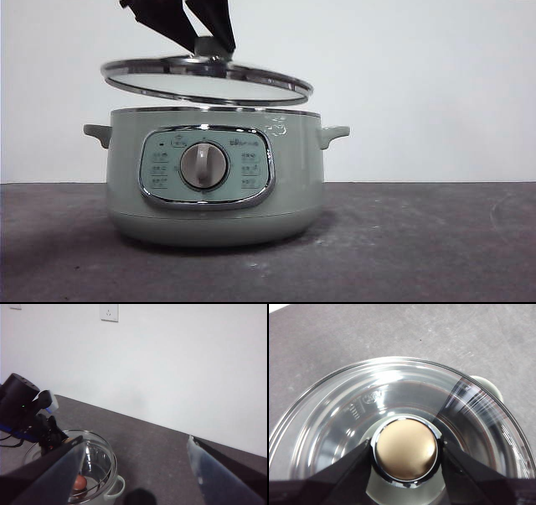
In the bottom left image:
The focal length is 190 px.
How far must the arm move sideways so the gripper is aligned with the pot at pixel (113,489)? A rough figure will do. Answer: left by 61 mm
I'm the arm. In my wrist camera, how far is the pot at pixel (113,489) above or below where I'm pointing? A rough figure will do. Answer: down by 324 mm
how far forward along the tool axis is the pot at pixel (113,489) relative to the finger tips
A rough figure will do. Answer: 275 mm
